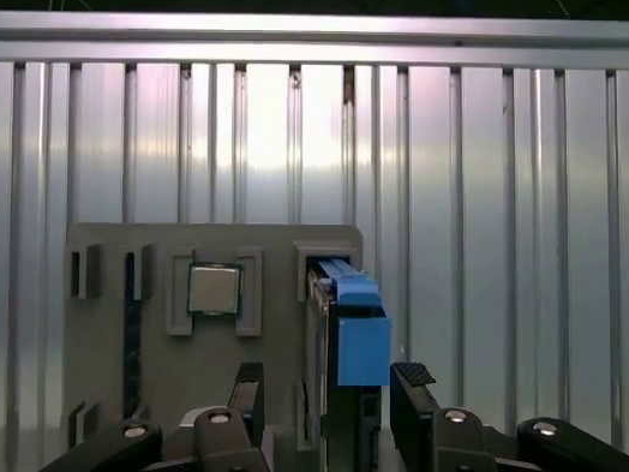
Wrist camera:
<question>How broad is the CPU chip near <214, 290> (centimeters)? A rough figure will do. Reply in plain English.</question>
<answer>The span of the CPU chip near <214, 290> from edge to edge is 3 cm.</answer>
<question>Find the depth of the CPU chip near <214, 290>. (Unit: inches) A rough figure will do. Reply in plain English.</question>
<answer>In camera coordinates, the CPU chip near <214, 290> has a depth of 13 in.</answer>
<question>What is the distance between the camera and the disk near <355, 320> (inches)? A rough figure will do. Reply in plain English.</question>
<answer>Along the camera's viewing axis, the disk near <355, 320> is 7 in out.</answer>
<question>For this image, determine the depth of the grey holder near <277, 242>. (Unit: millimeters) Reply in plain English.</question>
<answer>The grey holder near <277, 242> has a depth from the camera of 336 mm.</answer>
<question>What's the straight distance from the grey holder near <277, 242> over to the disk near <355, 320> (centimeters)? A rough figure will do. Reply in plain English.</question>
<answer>distance from the grey holder near <277, 242> to the disk near <355, 320> is roughly 16 cm</answer>
